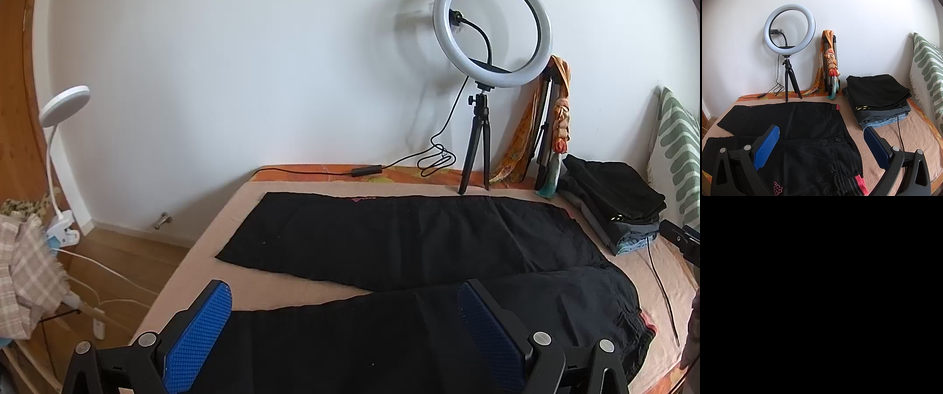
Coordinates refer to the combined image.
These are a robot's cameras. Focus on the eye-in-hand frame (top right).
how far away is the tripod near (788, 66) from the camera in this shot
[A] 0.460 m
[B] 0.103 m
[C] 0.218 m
A
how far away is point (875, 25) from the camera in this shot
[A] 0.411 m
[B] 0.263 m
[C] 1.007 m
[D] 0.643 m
A
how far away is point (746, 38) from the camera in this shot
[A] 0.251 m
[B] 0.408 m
B
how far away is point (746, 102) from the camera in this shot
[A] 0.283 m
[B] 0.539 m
B
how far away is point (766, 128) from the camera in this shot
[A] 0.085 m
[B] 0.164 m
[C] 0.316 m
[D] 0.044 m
C
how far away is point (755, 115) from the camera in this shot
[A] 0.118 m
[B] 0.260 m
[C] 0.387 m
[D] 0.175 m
C
